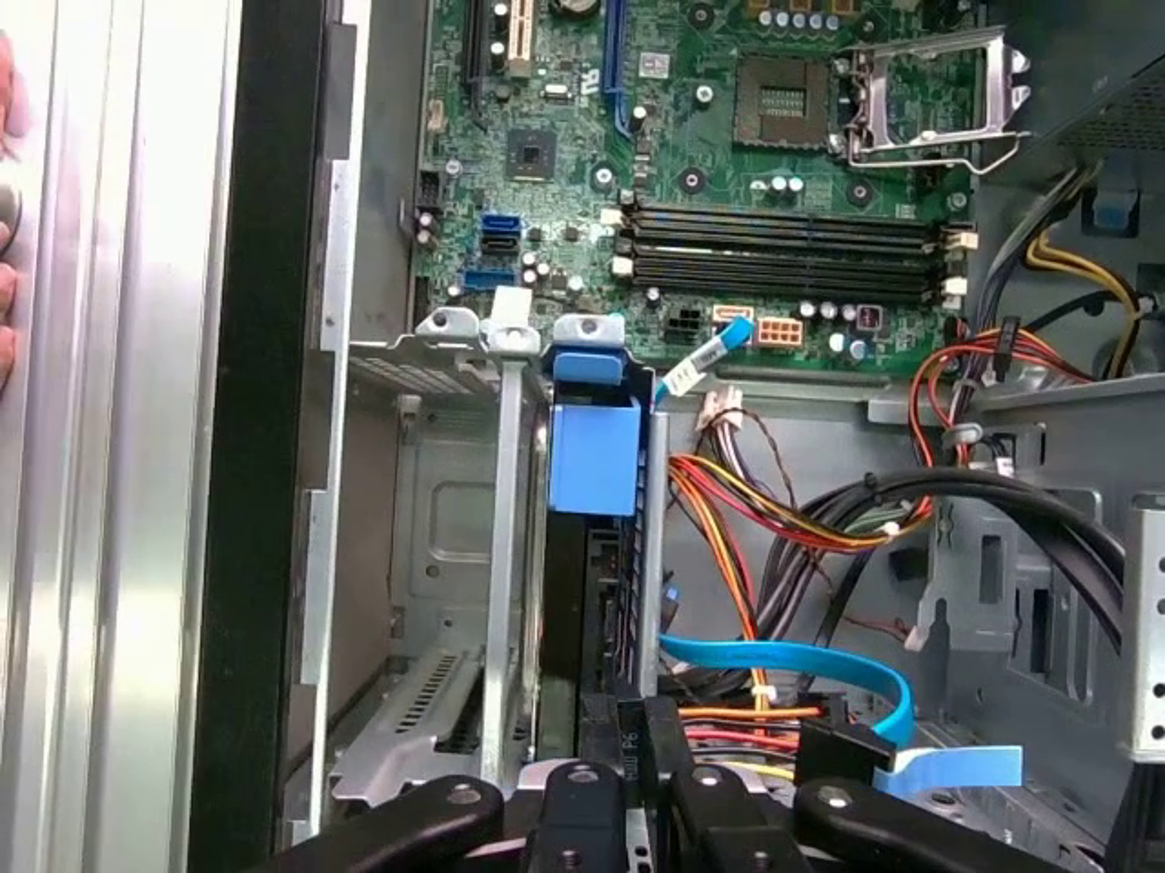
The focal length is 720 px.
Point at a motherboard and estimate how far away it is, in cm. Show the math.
Position in the image: (632, 159)
Endpoints: (420, 173), (970, 188)
Apparent span = √((970 - 420)² + (188 - 173)²) = 550 px
Physical span ≈ 24.1 cm
Depth = focal length · physical span / apparent span = 720 · 24.1 / 550 = 31.5 cm
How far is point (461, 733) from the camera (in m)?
0.22
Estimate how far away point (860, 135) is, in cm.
31.1
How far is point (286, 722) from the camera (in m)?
0.16
